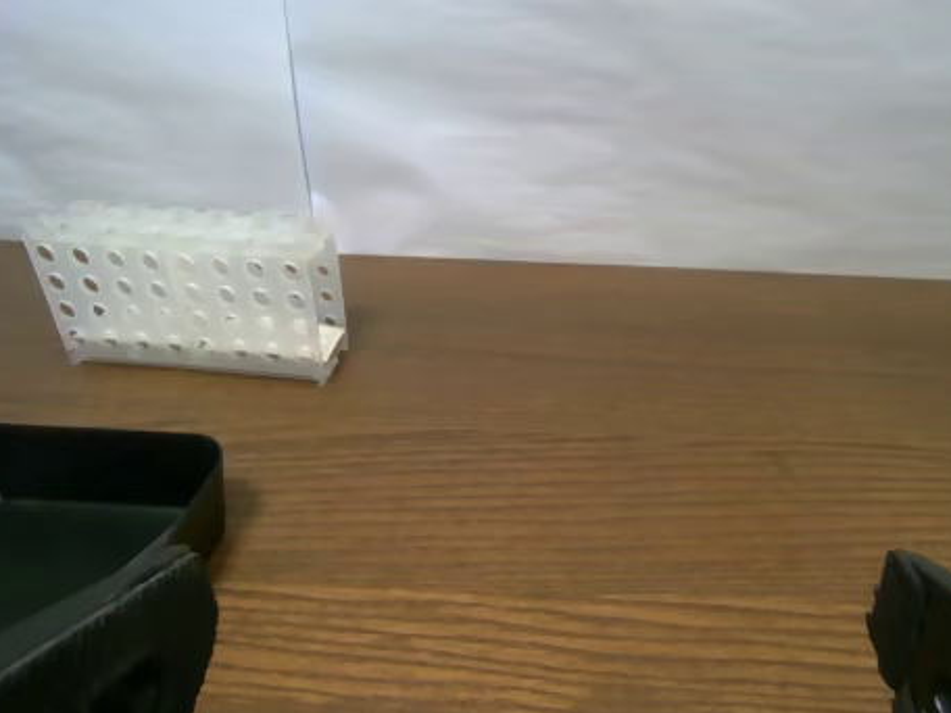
Input: How far the fingers are from the white perforated plastic rack at pixel x=184, y=288?
Output: Estimated at 42.4 cm.
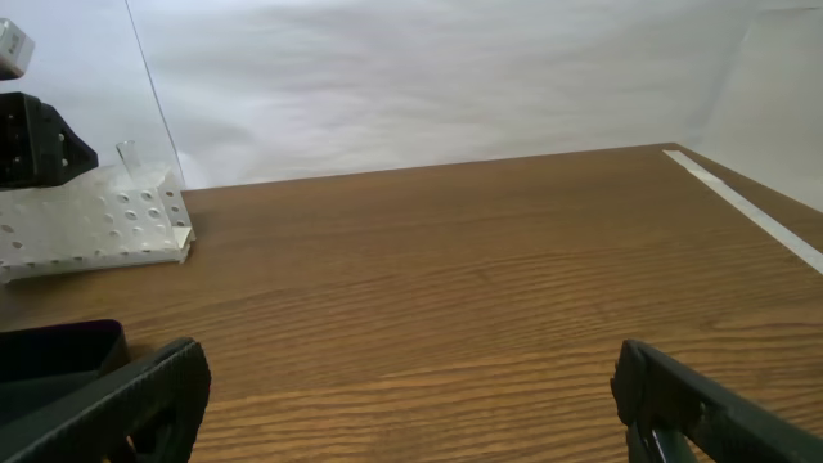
Input: How far the fingers are from the white perforated plastic rack at pixel x=100, y=223?
Output: Estimated at 44.6 cm.
